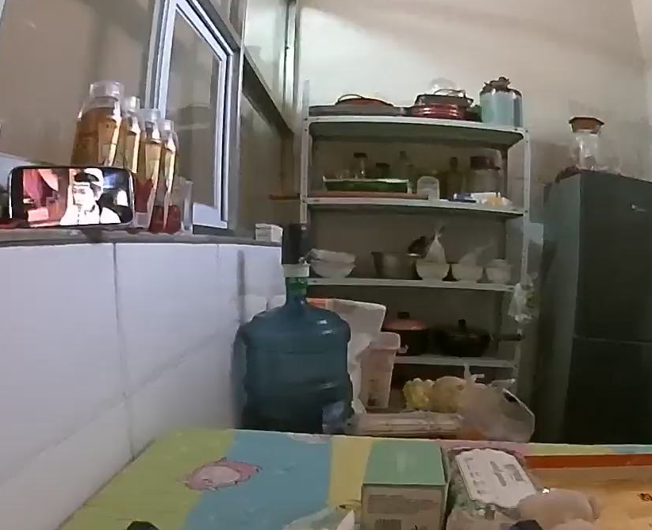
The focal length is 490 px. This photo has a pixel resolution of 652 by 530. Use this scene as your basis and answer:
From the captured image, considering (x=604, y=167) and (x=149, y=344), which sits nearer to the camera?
(x=149, y=344)

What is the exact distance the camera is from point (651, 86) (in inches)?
89.16

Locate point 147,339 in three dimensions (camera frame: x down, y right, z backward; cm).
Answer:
(9.4, -24.9, -64.1)

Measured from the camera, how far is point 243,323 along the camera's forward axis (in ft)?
3.977

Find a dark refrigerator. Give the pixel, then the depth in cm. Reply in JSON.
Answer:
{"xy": [615, 306], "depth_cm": 186.0}

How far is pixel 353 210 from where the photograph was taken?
93.31 inches

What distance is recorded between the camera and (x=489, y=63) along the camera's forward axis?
242.3cm

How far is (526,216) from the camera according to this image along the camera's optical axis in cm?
205.1

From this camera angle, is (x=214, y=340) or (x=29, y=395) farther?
(x=214, y=340)

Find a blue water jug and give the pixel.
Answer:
(294, 354)

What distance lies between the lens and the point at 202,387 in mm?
873

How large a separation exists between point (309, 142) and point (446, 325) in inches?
42.10

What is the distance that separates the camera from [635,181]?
1.798m

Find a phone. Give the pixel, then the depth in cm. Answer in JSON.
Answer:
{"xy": [72, 195], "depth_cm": 47.3}

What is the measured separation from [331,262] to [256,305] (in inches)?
34.38

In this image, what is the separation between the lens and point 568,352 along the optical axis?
1909 millimetres

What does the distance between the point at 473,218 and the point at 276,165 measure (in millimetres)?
990

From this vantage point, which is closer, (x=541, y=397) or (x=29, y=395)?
(x=29, y=395)

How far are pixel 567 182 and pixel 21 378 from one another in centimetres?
219.7

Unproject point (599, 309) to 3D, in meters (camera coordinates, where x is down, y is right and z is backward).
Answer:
(0.130, 1.173, -1.869)
